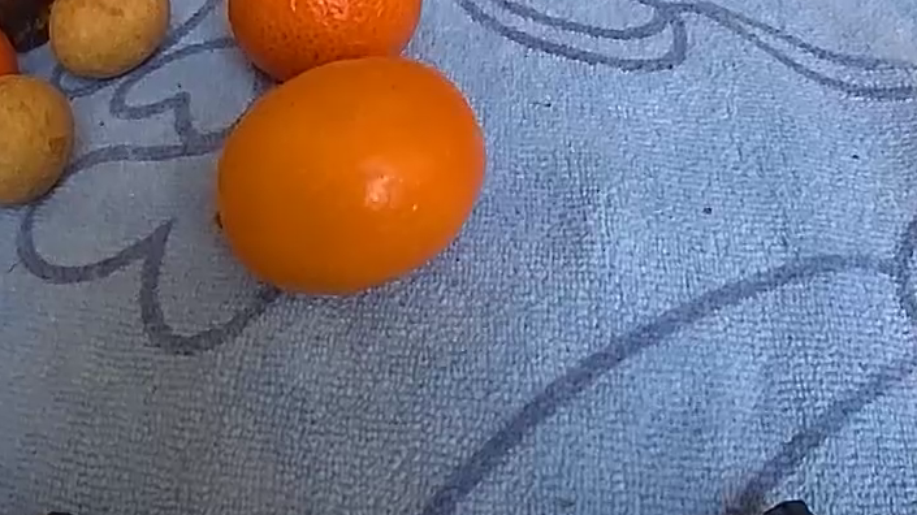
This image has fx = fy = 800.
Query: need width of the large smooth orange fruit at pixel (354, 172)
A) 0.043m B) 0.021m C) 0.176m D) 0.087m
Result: A)
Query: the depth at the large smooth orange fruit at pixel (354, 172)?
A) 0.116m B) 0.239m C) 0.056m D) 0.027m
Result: A)
